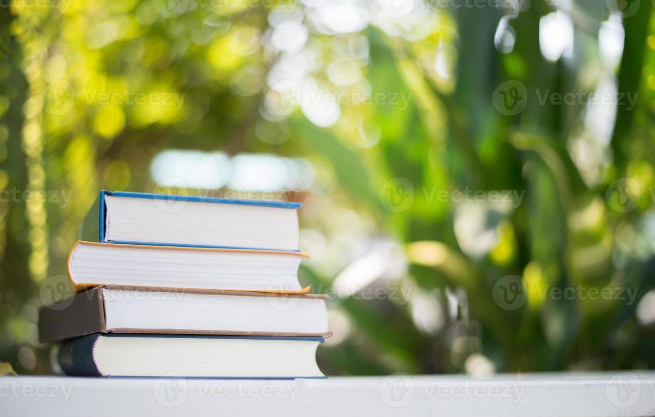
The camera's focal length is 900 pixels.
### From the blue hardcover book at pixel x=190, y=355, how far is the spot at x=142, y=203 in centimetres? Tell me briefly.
Straight line: 10.5 cm.

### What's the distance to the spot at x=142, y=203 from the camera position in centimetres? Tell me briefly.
I'd say 59.2 cm.

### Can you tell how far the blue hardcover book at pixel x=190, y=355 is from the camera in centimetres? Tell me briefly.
About 57.3 cm from the camera.

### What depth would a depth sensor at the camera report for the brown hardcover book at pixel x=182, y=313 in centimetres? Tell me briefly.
Close to 57.2 cm.

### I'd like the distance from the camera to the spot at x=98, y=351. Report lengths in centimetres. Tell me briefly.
I'd say 55.5 cm.

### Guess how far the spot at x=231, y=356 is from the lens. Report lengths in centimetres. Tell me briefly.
Approximately 58.3 cm.

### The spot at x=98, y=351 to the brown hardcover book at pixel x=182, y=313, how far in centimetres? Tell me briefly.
Somewhere around 5.6 cm.

